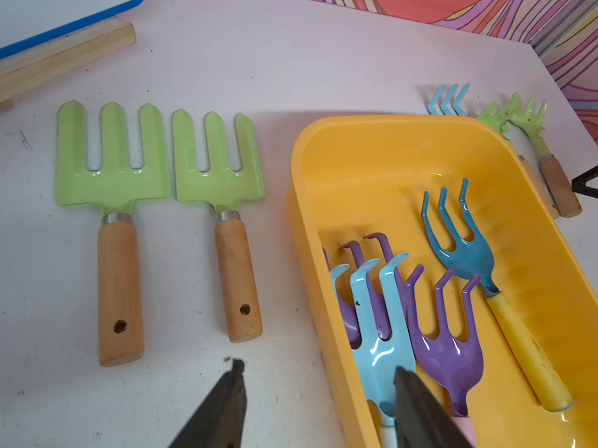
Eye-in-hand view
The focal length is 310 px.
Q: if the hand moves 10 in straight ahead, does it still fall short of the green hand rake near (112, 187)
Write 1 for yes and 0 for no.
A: 0
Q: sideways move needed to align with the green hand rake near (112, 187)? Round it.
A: That's 15 cm to the left.
